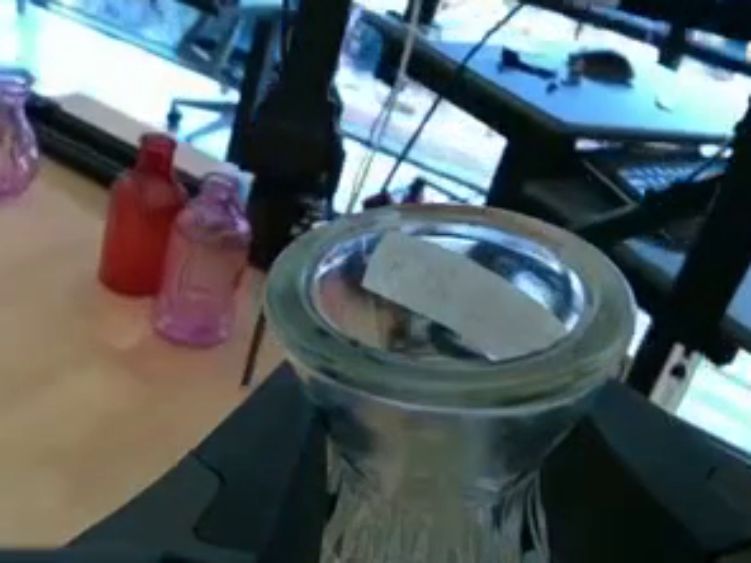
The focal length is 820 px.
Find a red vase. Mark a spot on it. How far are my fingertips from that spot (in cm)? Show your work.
Where the fingertips would meet: pixel (422, 384), depth ≈ 11.0 cm
Red vase: pixel (145, 194), depth ≈ 63.7 cm
Ahead = object depth - fingertip depth = 63.7 - 11.0 = 52.7 cm
Right of the fingertips ≈ -16.6 cm
Down from the fingertips ≈ -5.6 cm
Total distance = √(ahead² + right² + down²) = √(52.7² + (-16.6)² + (-5.6)²) = 55.5 cm
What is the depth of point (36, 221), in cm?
74.6
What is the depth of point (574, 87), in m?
1.08
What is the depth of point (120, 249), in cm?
65.2
